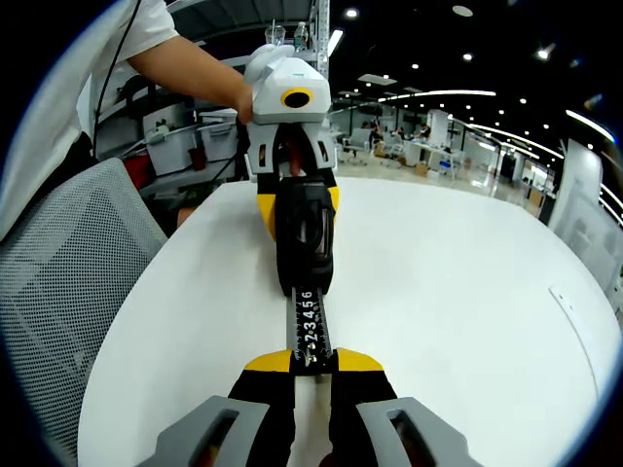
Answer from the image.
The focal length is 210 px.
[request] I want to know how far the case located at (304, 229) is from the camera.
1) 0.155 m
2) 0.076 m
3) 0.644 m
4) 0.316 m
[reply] 1) 0.155 m
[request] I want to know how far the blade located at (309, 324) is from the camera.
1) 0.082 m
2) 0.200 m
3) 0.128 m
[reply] 3) 0.128 m
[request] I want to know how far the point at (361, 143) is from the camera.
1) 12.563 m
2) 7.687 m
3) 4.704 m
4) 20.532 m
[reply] 3) 4.704 m
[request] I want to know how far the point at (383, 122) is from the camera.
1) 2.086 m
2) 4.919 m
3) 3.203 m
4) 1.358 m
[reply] 2) 4.919 m
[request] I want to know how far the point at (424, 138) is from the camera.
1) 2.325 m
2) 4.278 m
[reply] 2) 4.278 m
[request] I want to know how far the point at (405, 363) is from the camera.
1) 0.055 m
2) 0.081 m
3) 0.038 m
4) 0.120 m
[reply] 4) 0.120 m
